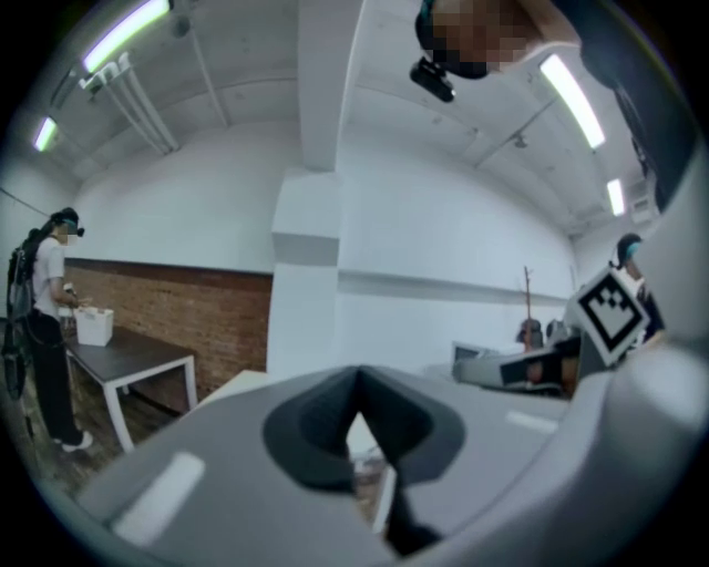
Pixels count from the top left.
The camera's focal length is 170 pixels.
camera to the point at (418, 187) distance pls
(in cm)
about 139.7 centimeters
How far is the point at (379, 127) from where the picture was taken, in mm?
about 1512 millimeters
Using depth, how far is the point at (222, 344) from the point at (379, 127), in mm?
about 2647 millimeters
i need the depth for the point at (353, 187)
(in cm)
about 126.1 centimeters
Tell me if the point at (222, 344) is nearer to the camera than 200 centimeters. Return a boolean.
true
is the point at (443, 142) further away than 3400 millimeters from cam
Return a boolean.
false
